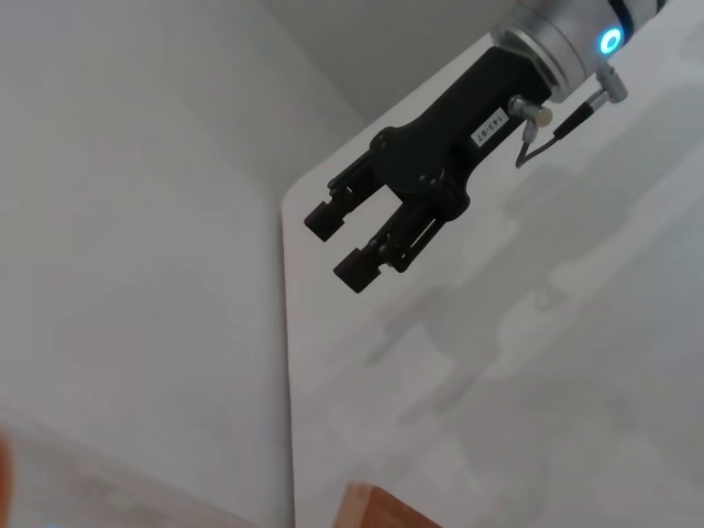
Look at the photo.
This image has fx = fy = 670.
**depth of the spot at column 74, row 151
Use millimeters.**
478 millimeters

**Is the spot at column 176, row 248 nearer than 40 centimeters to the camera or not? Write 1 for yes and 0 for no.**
0

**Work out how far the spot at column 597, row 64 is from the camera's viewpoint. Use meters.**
0.30 meters

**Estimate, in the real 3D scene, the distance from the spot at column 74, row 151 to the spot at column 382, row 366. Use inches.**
10 inches

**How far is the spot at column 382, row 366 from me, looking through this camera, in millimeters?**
474 millimeters

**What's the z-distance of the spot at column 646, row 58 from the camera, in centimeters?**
46 centimeters

